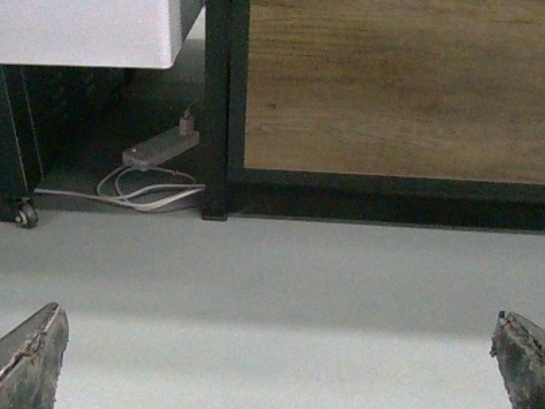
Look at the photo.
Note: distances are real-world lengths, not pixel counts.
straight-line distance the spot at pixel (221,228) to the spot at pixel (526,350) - 98.3 centimetres
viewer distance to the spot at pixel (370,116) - 94.3 centimetres
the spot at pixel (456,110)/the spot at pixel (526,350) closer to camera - the spot at pixel (526,350)
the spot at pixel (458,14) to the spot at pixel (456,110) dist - 15.8 centimetres
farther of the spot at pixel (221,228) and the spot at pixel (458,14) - the spot at pixel (221,228)
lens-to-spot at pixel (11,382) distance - 7.6 centimetres
